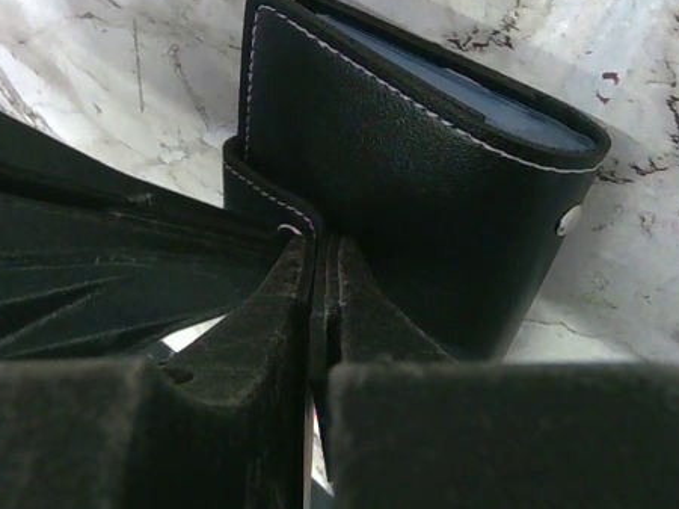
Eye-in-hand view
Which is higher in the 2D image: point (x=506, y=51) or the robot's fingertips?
point (x=506, y=51)
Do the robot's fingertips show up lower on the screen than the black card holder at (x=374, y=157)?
yes
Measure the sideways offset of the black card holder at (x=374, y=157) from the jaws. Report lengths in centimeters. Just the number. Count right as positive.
1.1
